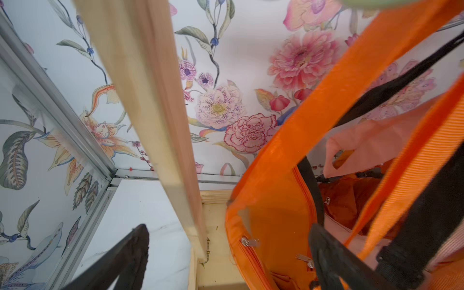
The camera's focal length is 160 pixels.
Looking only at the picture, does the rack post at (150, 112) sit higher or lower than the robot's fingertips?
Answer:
Higher.
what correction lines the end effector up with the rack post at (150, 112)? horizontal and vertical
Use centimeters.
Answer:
Left 3.5 centimeters / up 6.6 centimeters.
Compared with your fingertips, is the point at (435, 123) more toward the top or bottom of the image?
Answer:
Top.
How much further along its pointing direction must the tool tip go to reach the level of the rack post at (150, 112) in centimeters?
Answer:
0.7 centimeters.
